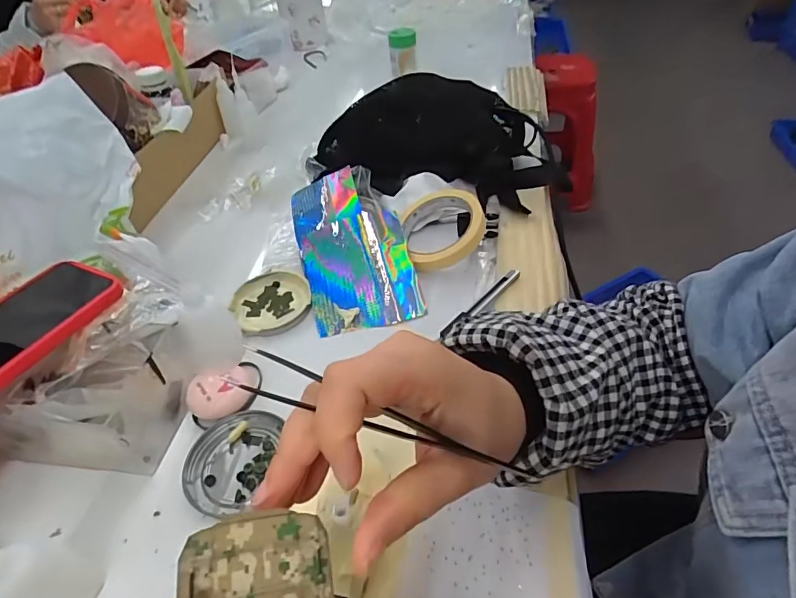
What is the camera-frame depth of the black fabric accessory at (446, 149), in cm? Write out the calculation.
Edge pixels: (316, 150), (572, 186)
True size across the line of sight ≈ 32.9 cm
Size in the image = √((572 - 316)² + (186 - 150)²) = 259 px
Focal length ≈ 470 px
Depth = focal length × true size / size in the image = 470 × 32.9 / 259 = 59.7 cm
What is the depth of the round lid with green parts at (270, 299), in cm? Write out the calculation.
Edge pixels: (229, 304), (311, 304)
True size across the line of sight ≈ 8.0 cm
Size in the image = 311 - 229 = 82 px
Depth = focal length × true size / size in the image = 470 × 8.0 / 82 = 45.9 cm
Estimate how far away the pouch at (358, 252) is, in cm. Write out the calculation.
Edge pixels: (333, 172), (375, 328)
True size across the line of sight ≈ 16.4 cm
Size in the image = √((375 - 333)² + (328 - 172)²) = 162 px
Depth = focal length × true size / size in the image = 470 × 16.4 / 162 = 47.6 cm
